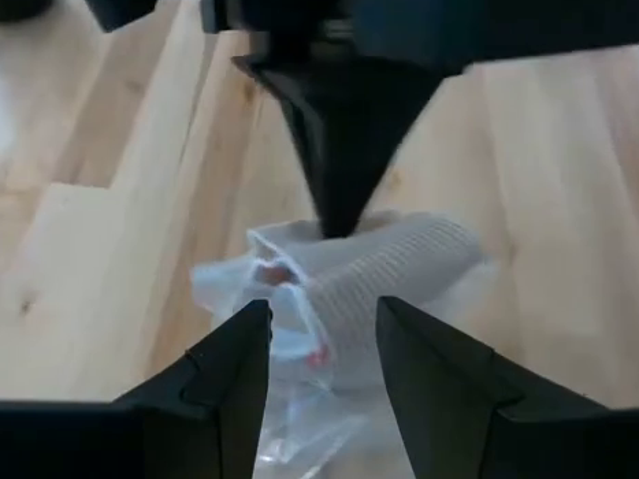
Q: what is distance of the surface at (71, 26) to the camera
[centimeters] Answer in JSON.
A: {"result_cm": 38.0}
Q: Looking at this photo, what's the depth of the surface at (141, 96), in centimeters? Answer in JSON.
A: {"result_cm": 34.1}
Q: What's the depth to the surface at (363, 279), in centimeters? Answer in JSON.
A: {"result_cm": 16.5}
